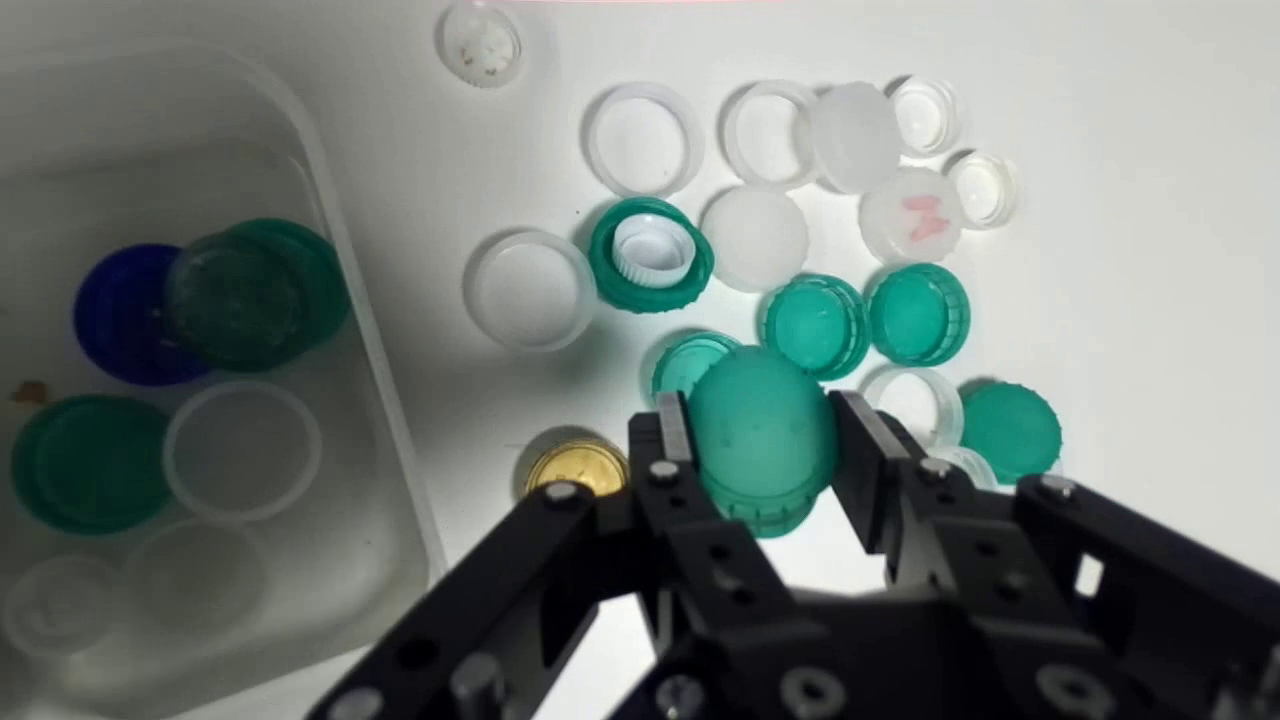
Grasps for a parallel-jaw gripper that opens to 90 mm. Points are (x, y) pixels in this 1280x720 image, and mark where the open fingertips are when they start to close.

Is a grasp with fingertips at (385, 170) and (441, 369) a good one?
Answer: No

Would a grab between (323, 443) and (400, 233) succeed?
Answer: No

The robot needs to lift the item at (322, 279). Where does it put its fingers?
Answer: [[223, 406], [324, 198]]

